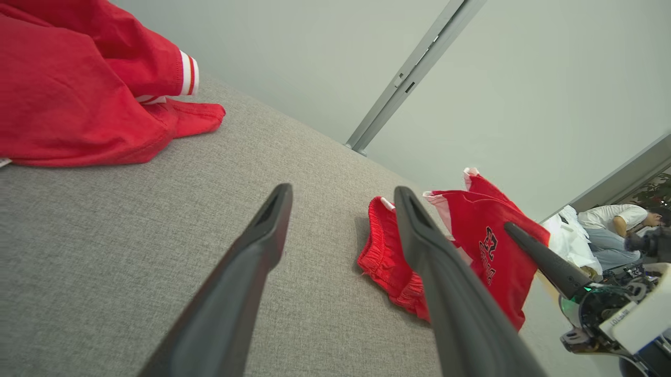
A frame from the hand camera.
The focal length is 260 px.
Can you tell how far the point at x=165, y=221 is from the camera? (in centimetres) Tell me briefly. Relative to the camera, the point at x=165, y=221 sits at a depth of 18.1 cm.
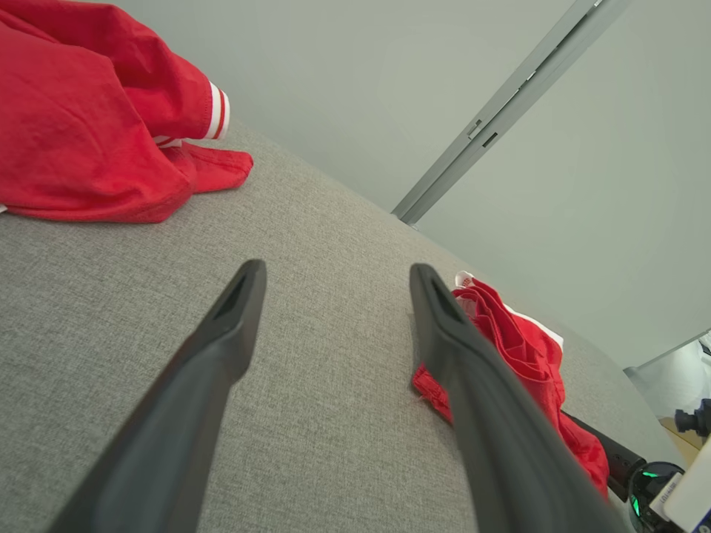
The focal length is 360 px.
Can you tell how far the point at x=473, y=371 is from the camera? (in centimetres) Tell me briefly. Relative to the camera, the point at x=473, y=371 sits at a depth of 7.9 cm.
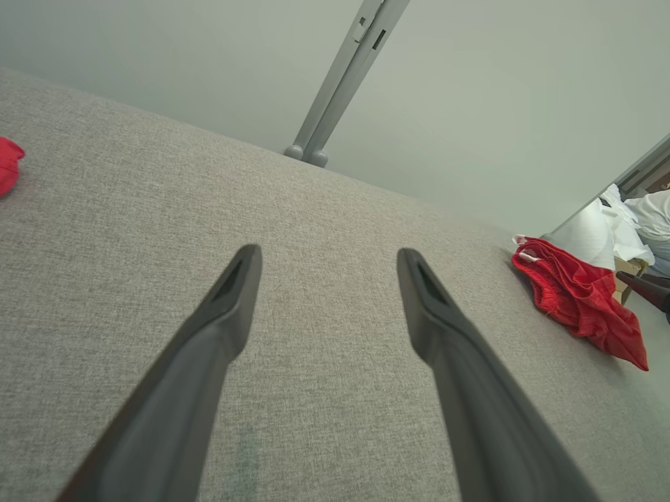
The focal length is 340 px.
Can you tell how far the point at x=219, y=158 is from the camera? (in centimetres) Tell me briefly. Relative to the camera, the point at x=219, y=158 sits at a depth of 28.8 cm.
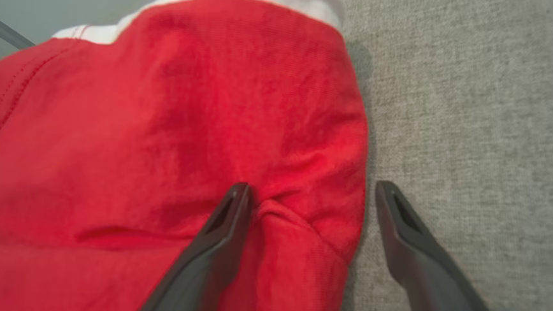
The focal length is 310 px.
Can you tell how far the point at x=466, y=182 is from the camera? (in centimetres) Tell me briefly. Relative to the camera, the point at x=466, y=182 sits at a depth of 8.4 cm.
